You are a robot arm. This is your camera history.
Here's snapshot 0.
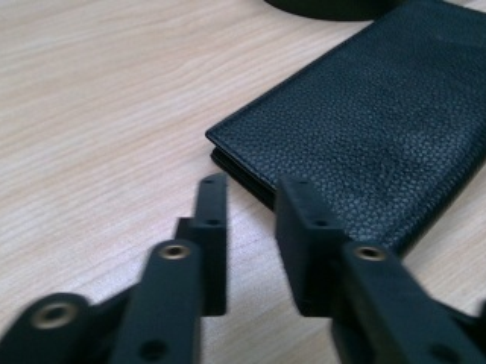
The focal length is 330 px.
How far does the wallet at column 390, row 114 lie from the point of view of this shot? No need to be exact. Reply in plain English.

159 millimetres or so.

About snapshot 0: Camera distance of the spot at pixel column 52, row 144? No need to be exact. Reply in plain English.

171 millimetres, roughly.

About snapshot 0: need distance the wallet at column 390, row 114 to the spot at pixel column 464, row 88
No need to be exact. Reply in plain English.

I get 43 millimetres.

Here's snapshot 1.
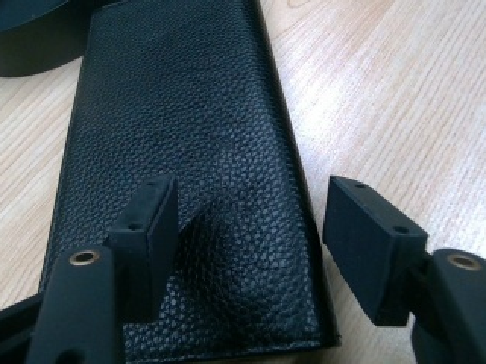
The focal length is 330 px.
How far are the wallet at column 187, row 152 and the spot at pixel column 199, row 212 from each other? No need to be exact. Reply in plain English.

My estimate is 25 millimetres.

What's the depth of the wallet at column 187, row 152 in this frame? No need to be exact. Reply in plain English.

Its depth is about 111 millimetres.

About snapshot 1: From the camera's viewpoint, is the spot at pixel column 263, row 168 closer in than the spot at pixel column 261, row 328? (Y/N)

N

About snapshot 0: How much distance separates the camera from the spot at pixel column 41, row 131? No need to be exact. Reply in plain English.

About 178 millimetres.

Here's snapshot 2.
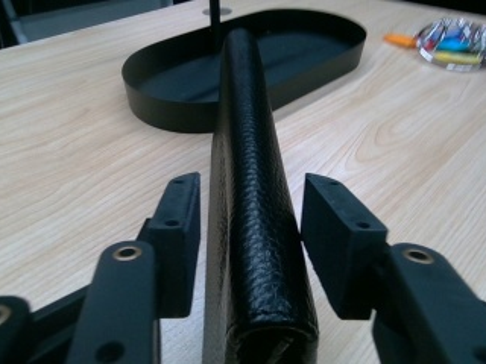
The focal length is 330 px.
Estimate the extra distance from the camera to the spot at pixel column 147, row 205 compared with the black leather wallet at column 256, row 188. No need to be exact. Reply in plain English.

I'd say 118 millimetres.

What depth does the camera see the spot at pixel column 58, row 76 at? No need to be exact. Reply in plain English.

The camera is 363 millimetres from the spot at pixel column 58, row 76.

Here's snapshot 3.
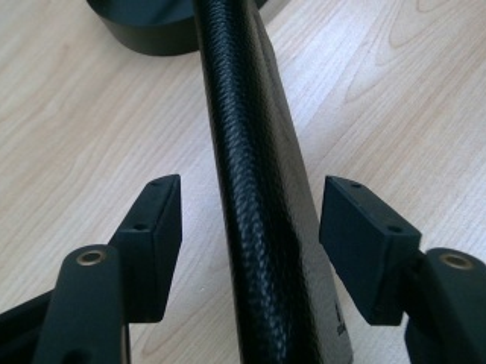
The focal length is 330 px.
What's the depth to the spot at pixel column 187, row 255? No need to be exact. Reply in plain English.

About 190 millimetres from the camera.

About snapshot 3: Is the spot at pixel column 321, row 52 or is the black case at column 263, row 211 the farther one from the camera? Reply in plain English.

That's the spot at pixel column 321, row 52.

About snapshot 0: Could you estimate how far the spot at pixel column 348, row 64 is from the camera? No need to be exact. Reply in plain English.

Its depth is about 186 millimetres.

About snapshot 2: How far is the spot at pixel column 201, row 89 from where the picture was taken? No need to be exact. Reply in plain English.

341 millimetres.

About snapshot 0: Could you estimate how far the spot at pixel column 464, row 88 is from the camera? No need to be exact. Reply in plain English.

169 millimetres.

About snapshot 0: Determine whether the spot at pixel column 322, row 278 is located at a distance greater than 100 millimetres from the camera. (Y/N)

N

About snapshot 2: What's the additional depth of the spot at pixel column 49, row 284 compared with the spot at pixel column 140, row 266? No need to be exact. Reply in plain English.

The spot at pixel column 49, row 284 is farther by 108 millimetres.

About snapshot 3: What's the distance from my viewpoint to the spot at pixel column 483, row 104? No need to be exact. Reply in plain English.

That's 186 millimetres.

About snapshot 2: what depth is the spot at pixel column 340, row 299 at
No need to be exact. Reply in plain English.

The spot at pixel column 340, row 299 sits about 80 millimetres away.

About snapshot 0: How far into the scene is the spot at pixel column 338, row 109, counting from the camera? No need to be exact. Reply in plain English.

I'd estimate 164 millimetres.

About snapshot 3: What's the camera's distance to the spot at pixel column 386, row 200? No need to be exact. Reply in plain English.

Close to 179 millimetres.

